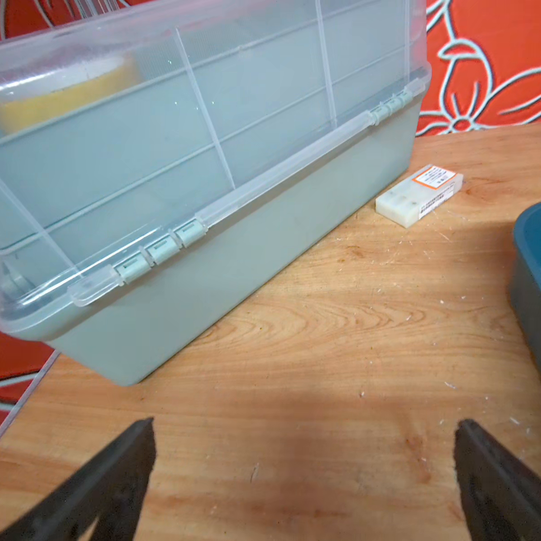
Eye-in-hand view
Would the hand remain short of the storage box located at (88,156) following a 1.7 inches forward move along its axis? Answer: Yes
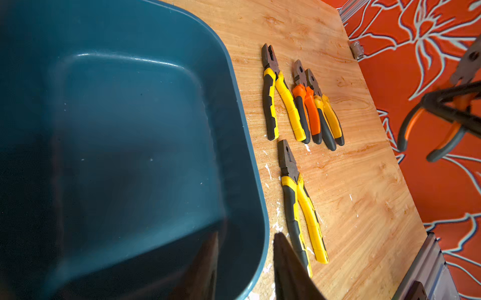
Would the hand remain short of the pliers located at (294,190) following a 10 inches forward move along its axis? Answer: No
